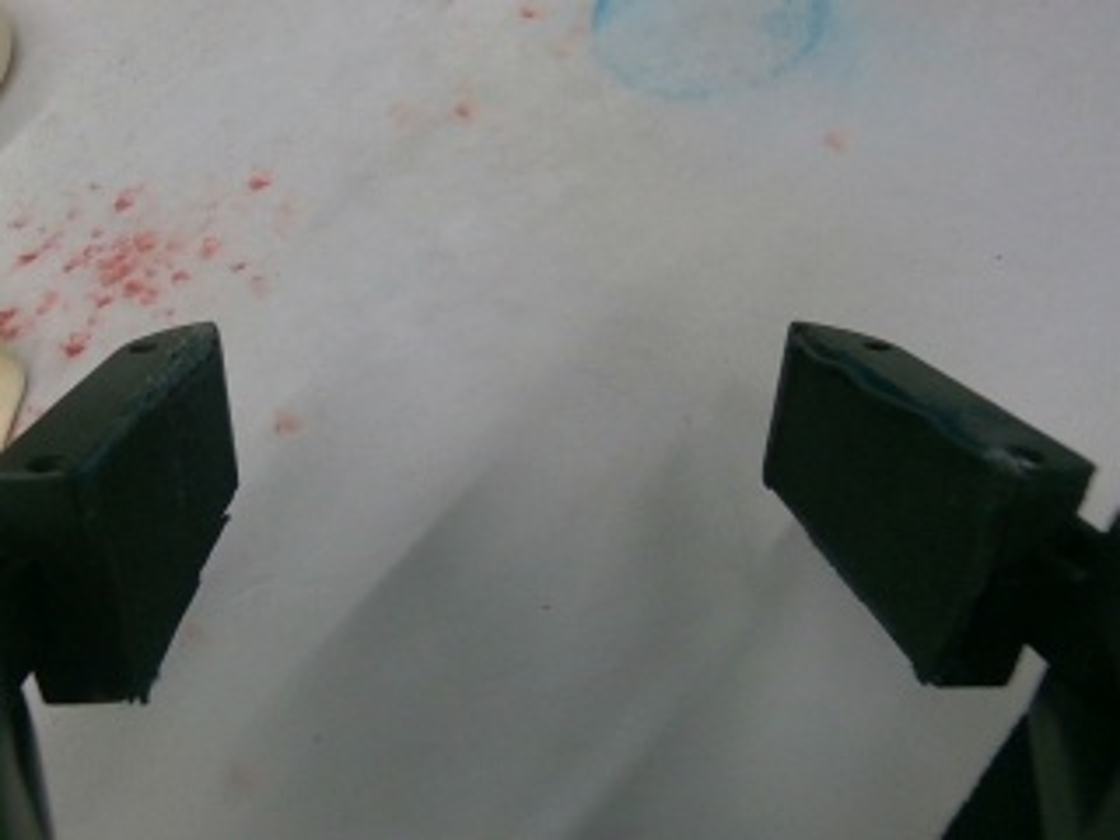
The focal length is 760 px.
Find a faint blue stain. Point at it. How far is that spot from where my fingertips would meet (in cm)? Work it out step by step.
Where the fingertips would meet: pixel (496, 387), depth: about 10.8 cm
Faint blue stain: pixel (687, 47), depth: about 15.1 cm
Forward = object depth - fingertip depth = 15.1 - 10.8 = 4.3 cm
Right of the fingertips: about 4.0 cm
Down from the fingertips: about -7.0 cm
Total distance = sqrt(forward^2 + right^2 + down^2) = sqrt(4.3^2 + 4.0^2 + (-7.0)^2) = 9.1 cm
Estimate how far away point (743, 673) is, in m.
0.105
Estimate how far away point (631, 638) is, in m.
0.110
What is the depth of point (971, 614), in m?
0.073
